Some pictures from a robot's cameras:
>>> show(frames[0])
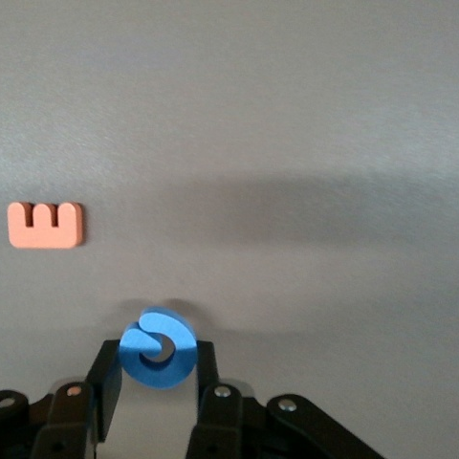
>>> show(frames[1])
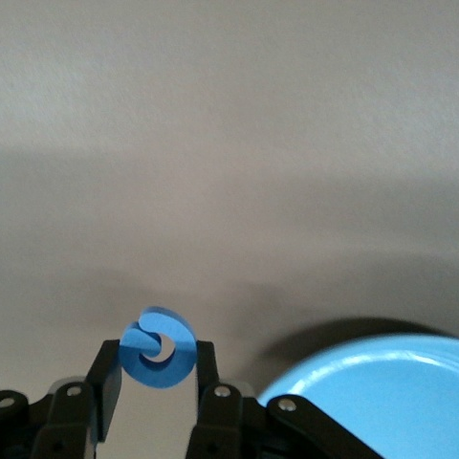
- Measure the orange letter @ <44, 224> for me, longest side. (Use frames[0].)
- 3.4 cm
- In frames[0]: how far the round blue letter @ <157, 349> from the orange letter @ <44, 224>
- 7.4 cm
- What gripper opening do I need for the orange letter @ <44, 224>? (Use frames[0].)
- 2.0 cm
